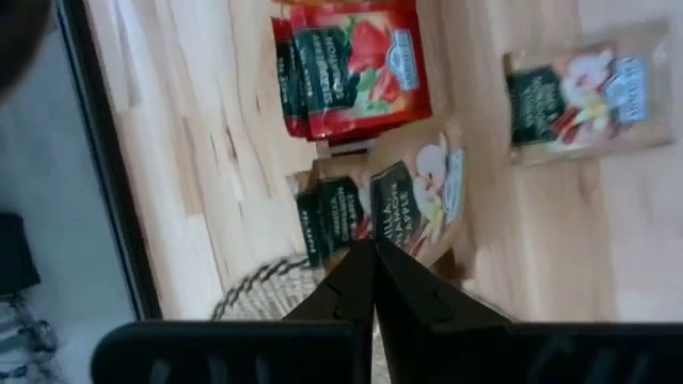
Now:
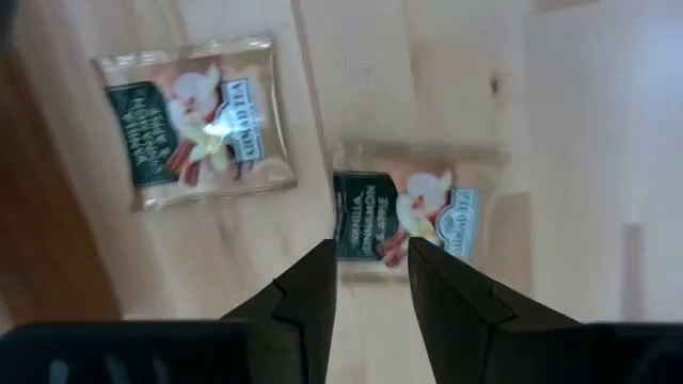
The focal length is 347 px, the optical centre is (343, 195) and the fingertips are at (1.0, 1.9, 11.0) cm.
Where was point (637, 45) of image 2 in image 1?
out of view
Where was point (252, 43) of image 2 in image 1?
[647, 27]
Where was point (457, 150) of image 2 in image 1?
out of view
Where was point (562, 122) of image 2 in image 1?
out of view
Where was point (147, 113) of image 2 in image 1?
[543, 87]
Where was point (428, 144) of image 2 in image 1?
out of view
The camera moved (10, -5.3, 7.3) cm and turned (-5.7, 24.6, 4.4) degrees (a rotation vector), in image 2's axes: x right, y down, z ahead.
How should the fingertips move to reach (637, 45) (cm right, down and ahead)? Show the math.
In image 1: out of view, so can't triangulate
Depth by eye ≈ 14.1 cm
Right of the camera ≈ 12.1 cm
Down from the camera ≈ -6.2 cm
Offset = (right, down, depth) − fingertips = (12.1, -6.2, 14.1) − (1.0, 1.9, 11.0) = (11.1, -8.1, 3.1) cm
Between the fingers? no
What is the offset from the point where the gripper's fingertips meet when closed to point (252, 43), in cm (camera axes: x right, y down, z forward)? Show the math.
In image 1: (647, 27)
Lens distortion: small
Corrected for the turn = (647, 27) rotated by (5.7, -24.6, -4.4) degrees = (443, 10)
Parallax in x = 443 − 252 = 191 px
Pixels from centre = 443 − 343 = 100 px
Depth = (focal length × move right − pixels from centre × move ahead) / parallax = (347 × 10 − 100 × 7.3) / 191 = (3470 − 730) / 191 = 2740 / 191 = 14.3 cm
Right of the camera = (x − centre x) × depth / focal length = (252 − 343) × 14.3 / 347 = -3.8 cm
Down from the camera = (y − centre y) × depth / focal length = (43 − 195) × 14.3 / 347 = -6.3 cm
Offset = (right, down, depth) − fingertips = (-3.8, -6.3, 14.3) − (1.0, 1.9, 11.0) = (-4.8, -8.2, 3.3) cm
Between the fingers? no
